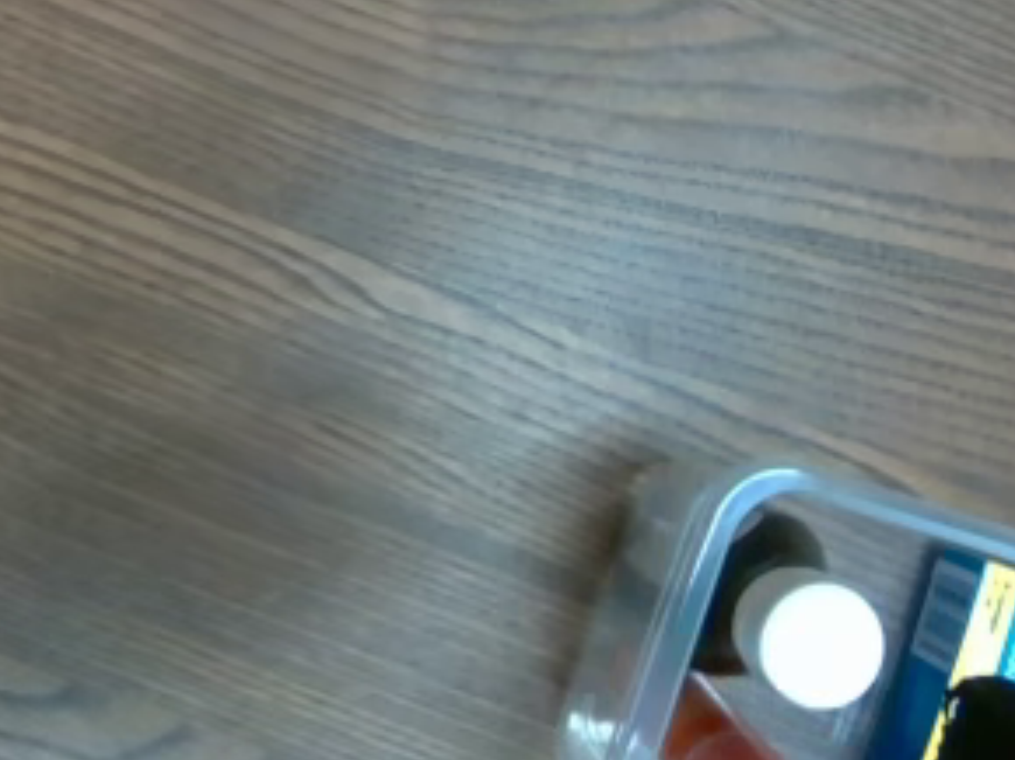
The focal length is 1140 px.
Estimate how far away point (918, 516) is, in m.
0.317
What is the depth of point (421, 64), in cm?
37.1
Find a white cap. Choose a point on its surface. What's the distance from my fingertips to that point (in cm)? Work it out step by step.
Where the fingertips would meet: at (378, 717), depth ~ 9.5 cm
White cap: at (810, 628), depth ~ 26.1 cm
Ahead = object depth - fingertip depth = 26.1 - 9.5 = 16.6 cm
Right of the fingertips ~ 9.8 cm
Down from the fingertips ~ 3.9 cm
Total distance = sqrt(ahead**2 + right**2 + down**2) = sqrt(16.6**2 + 9.8**2 + 3.9**2) = 19.7 cm
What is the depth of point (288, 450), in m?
0.368
